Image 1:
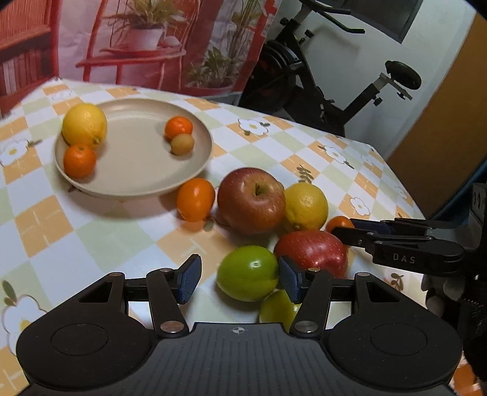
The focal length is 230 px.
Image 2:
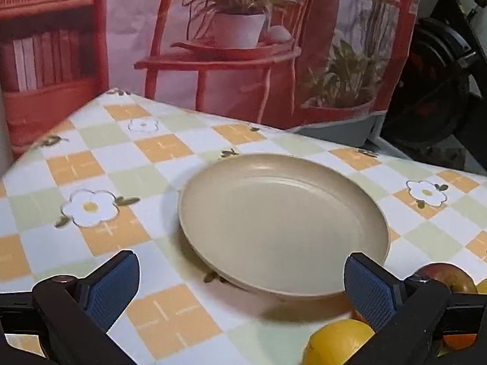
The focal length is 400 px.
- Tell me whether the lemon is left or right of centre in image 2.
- right
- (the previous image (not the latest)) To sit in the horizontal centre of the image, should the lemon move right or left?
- right
